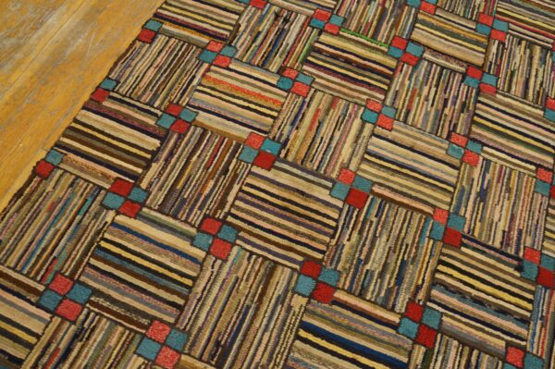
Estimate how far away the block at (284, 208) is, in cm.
109.3
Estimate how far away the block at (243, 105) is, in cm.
122.3
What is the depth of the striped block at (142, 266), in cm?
100.5
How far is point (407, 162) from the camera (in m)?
1.175
